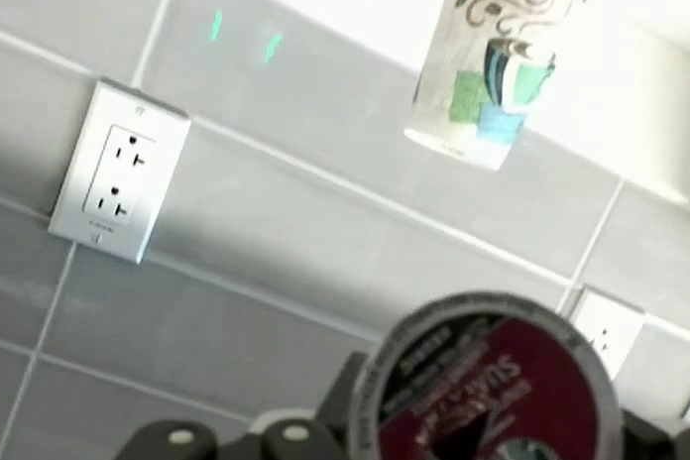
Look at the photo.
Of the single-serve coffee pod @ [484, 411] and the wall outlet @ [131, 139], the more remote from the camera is the wall outlet.
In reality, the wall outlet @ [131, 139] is 2.7 inches wide.
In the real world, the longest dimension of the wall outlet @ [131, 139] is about 4.6 inches.
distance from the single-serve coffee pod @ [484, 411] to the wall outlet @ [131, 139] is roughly 17.3 inches
